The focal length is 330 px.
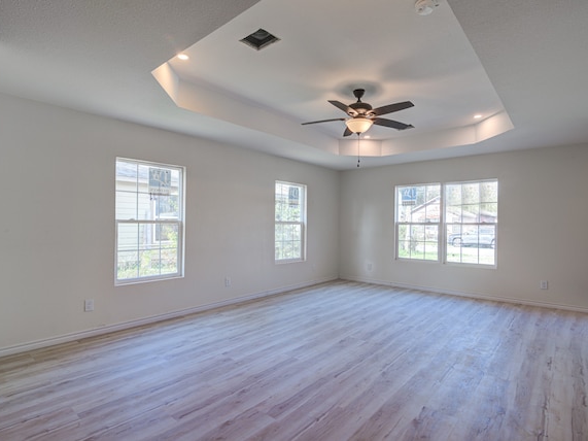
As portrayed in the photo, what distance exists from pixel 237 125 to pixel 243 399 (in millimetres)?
3018

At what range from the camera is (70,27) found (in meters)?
2.10

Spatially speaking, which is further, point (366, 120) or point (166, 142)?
point (166, 142)

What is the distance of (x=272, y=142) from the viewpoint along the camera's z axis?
16.2ft

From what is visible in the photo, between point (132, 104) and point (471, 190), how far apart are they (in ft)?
17.5

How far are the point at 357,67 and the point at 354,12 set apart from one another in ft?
2.69

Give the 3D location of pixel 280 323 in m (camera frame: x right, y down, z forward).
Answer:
(-0.16, 1.28, 4.20)

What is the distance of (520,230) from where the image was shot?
526 cm

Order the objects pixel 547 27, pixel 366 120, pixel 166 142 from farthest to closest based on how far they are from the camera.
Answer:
1. pixel 166 142
2. pixel 366 120
3. pixel 547 27

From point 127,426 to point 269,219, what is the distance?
3.98m

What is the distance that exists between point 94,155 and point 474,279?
591 cm

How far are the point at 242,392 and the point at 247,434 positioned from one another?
1.67 ft

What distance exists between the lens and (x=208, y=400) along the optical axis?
94.3 inches

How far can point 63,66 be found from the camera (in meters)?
2.63

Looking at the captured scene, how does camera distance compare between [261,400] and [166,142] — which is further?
[166,142]

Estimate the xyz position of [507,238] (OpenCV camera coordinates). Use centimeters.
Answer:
(347, 29, 538)

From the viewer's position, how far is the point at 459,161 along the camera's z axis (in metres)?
5.84

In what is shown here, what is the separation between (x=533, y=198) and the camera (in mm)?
5157

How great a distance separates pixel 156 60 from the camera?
8.31 feet

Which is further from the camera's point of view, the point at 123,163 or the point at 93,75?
the point at 123,163

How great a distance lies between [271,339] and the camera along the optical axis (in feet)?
11.9

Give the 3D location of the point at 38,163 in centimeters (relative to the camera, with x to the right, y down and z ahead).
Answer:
(-252, -56, 334)

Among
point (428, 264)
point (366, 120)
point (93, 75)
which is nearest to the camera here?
point (93, 75)
